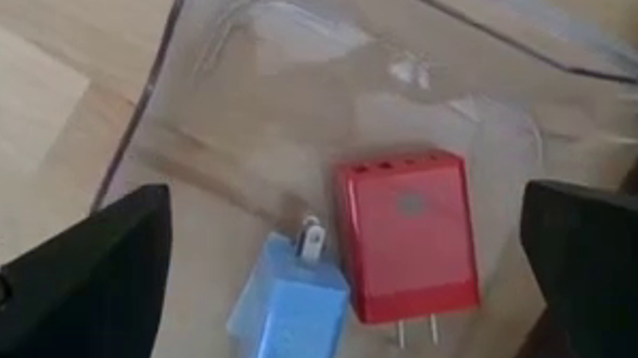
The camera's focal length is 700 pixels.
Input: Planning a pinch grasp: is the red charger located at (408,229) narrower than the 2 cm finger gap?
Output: No.
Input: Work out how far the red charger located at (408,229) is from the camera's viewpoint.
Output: Around 25 cm.
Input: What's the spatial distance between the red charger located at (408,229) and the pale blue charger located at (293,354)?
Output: Around 6 cm.
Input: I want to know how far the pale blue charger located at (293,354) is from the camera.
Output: Around 23 cm.
